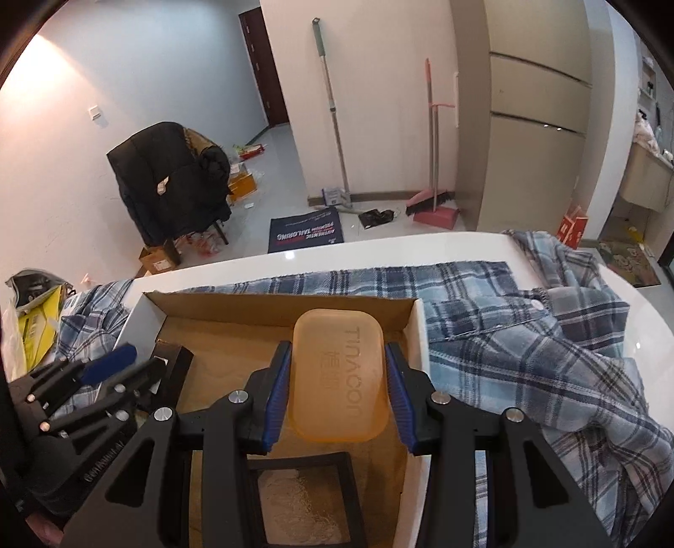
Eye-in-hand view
The distance from the camera to pixel (327,228) comes out to 146.9 cm.
The picture puts the rumpled blue plaid cloth @ (527,337) at a depth of 13.8 cm.
The picture puts the pale inset @ (303,502) at a depth of 11.2 cm.
Taking depth into account, pixel (440,73) and the translucent orange rounded-rectangular soap bar @ (339,380) are 145.4 cm apart.
Measured from the camera, pixel (338,61) is 95.1 cm away.
The distance between the lens and the translucent orange rounded-rectangular soap bar @ (339,380) is 10.5 cm.
